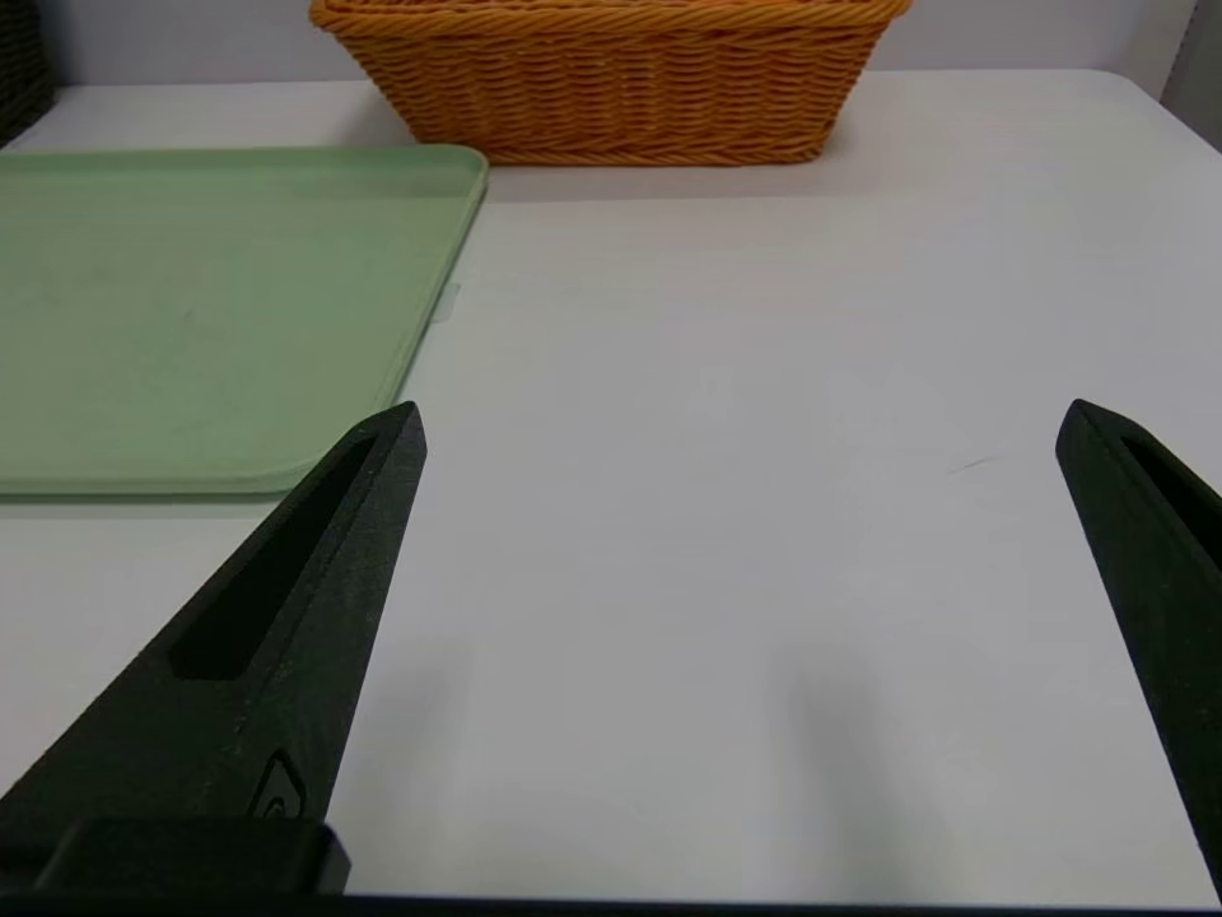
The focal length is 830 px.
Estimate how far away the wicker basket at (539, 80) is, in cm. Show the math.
Real size ~ 24.2 cm
Edges: (374, 82), (854, 82)
Size in pixels = 854 - 374 = 480 px
Distance = focal length * real size / size in pixels = 830 * 24.2 / 480 = 41.8 cm
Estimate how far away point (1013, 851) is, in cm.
17.6
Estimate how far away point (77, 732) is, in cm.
6.6
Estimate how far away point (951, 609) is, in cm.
22.5
